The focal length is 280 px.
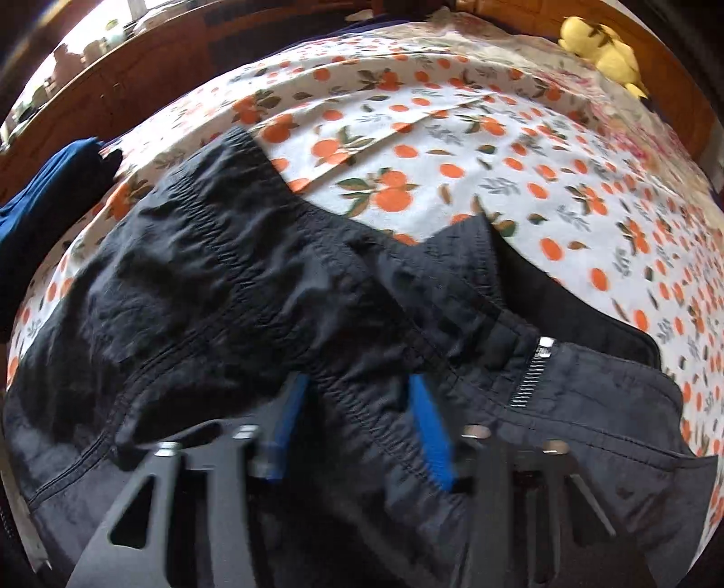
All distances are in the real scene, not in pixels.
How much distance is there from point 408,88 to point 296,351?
382mm

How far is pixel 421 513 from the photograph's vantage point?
103mm

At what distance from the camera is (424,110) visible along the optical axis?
0.27 m

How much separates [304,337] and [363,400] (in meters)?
0.04

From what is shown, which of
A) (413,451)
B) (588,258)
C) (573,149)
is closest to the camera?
(413,451)

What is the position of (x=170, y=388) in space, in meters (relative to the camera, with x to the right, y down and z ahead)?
(-0.090, 0.039, 0.110)

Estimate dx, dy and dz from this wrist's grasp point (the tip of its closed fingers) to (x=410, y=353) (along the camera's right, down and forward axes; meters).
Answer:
(0.025, -0.013, 0.010)

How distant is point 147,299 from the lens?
11.9cm

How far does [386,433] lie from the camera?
11.7 centimetres

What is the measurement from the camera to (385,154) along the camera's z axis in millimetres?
228

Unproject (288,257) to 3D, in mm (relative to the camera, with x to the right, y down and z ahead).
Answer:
(-36, -26, 141)

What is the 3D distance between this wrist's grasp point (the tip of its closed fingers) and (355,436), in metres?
0.02

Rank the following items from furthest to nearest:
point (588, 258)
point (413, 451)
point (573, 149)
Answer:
point (573, 149) → point (588, 258) → point (413, 451)

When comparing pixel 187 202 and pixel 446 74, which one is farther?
pixel 446 74

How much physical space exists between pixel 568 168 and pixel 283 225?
1.156ft

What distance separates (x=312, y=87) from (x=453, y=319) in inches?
13.34

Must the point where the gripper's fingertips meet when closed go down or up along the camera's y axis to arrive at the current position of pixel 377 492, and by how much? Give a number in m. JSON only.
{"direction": "down", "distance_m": 0.047}

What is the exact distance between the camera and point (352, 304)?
5.27 inches

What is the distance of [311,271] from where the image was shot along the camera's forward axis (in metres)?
0.14

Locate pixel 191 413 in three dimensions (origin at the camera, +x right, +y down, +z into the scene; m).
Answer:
(-0.079, 0.050, 0.111)

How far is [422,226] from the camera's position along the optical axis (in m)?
0.20

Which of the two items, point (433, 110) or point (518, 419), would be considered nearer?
point (518, 419)

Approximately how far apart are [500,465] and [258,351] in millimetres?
111

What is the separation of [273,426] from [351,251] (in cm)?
9.7

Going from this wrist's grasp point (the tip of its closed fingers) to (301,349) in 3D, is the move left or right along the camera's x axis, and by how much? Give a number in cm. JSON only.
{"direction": "left", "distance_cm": 2.8}

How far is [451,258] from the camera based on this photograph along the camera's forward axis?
0.16 metres

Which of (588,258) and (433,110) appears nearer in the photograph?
(588,258)
